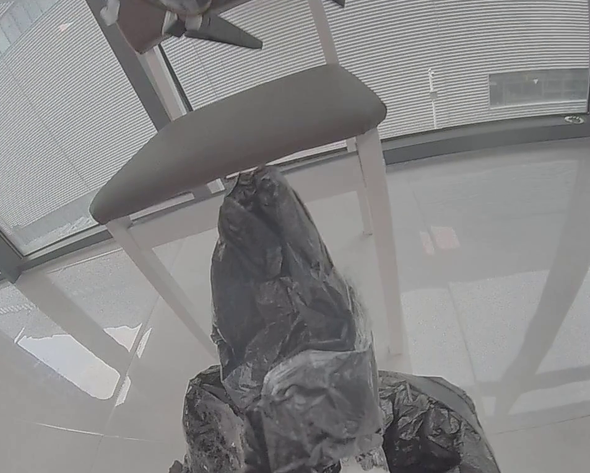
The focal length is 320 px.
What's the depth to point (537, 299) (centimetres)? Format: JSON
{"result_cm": 54.8}
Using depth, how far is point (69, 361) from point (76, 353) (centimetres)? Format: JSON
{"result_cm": 3.6}
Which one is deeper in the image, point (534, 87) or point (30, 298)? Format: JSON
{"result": "point (30, 298)"}
